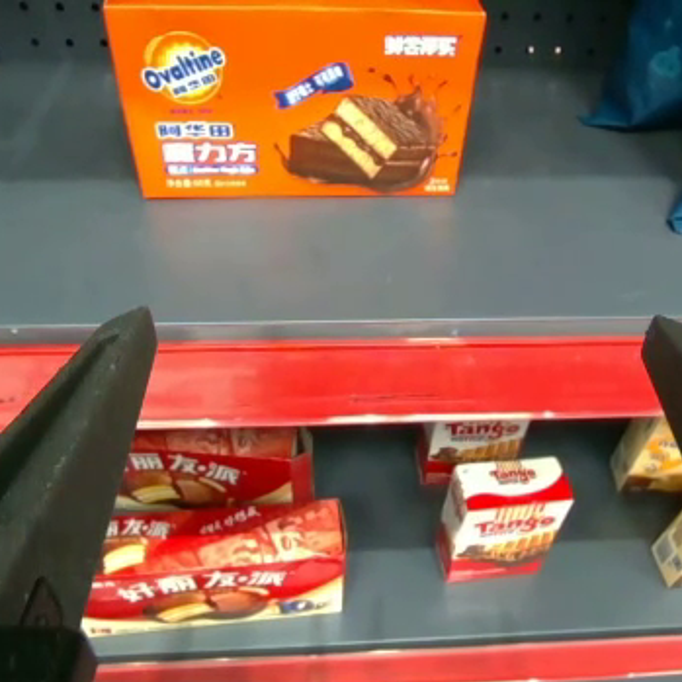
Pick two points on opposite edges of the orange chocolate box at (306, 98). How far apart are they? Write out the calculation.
Actual span ≈ 16.4 cm
Opposite edges: (122, 98), (471, 98)
Span in pixels = 471 - 122 = 349 px
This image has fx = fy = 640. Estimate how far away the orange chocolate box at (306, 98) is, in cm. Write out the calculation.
Distance = focal length · actual span / span in pixels = 640 · 16.4 / 349 = 30.1 cm
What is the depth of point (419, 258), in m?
0.314
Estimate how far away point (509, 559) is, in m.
0.600
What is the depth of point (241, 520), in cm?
52.8
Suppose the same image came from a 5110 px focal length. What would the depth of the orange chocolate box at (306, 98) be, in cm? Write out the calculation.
Distance = focal length · actual span / span in pixels = 5110 · 16.4 / 349 = 240.1 cm
